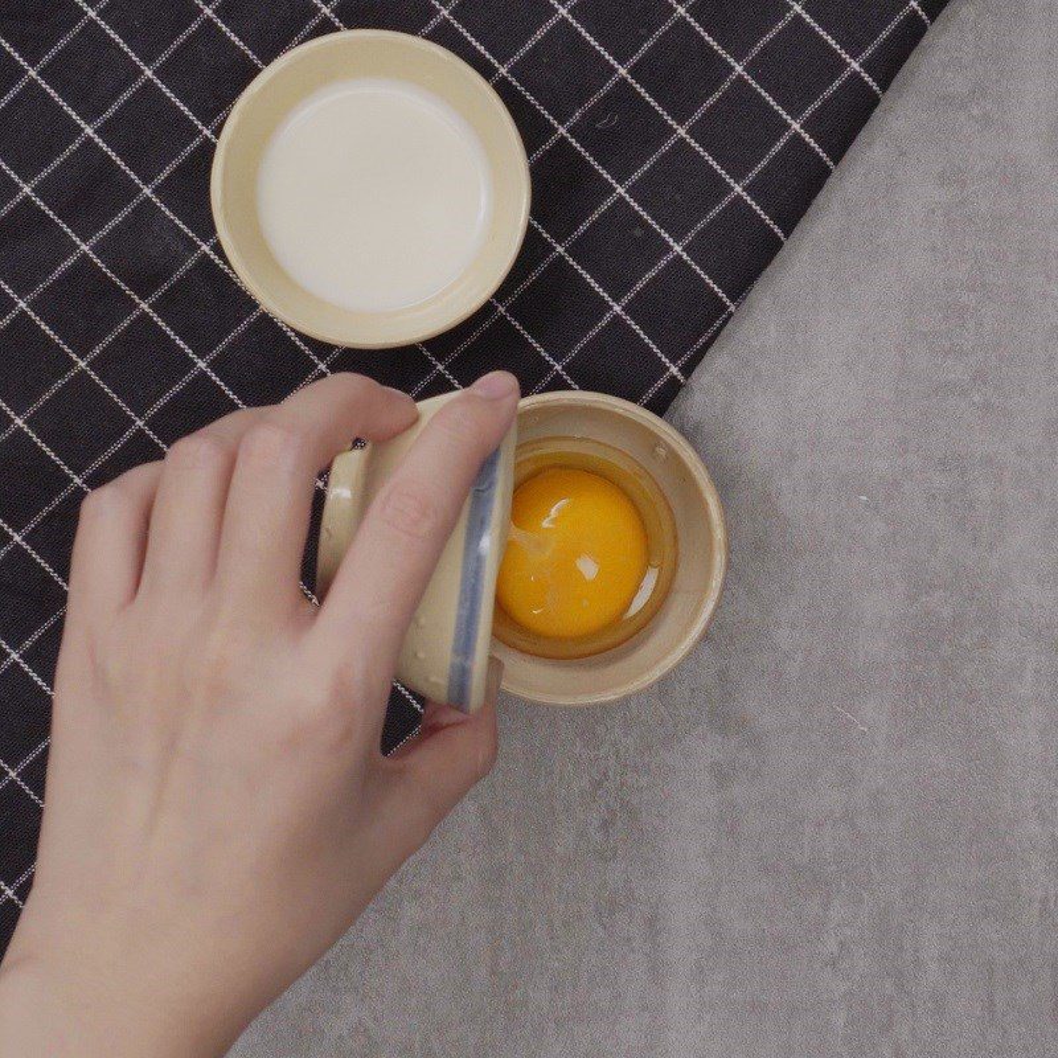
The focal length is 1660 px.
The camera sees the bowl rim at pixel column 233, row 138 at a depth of 18.0 inches.
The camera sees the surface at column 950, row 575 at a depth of 19.6 inches.
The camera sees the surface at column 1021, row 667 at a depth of 19.6 inches.
